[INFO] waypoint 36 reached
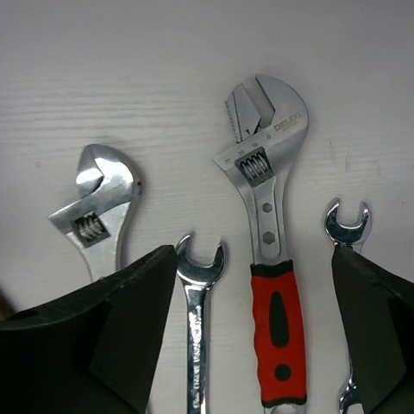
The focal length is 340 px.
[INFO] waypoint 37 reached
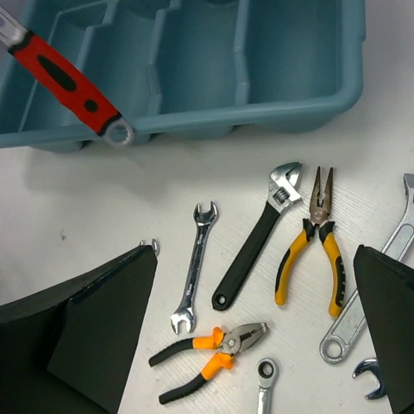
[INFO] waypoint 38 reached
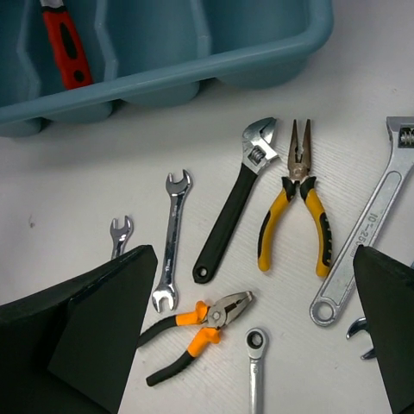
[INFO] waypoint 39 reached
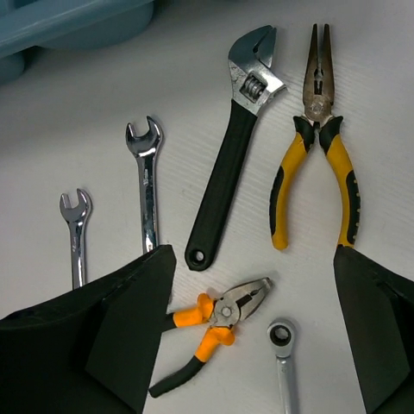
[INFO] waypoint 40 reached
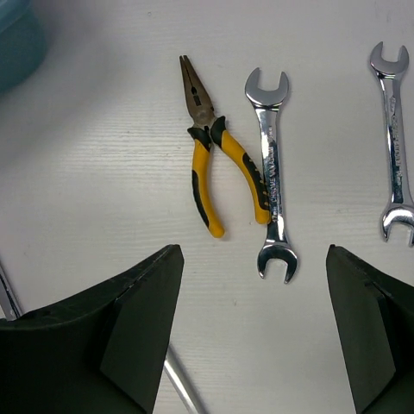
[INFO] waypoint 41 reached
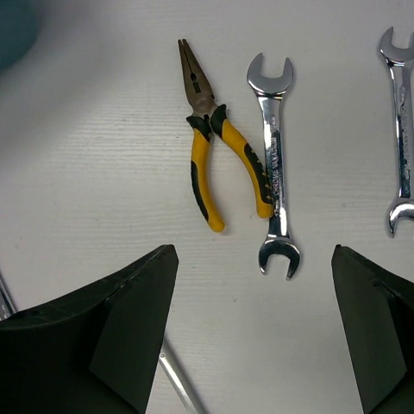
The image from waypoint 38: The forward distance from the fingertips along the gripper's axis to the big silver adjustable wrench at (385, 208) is 0.122 metres.
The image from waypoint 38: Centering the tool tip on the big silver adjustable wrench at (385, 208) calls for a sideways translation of 0.122 metres to the right.
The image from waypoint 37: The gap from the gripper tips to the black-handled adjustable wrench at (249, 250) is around 0.234 metres.
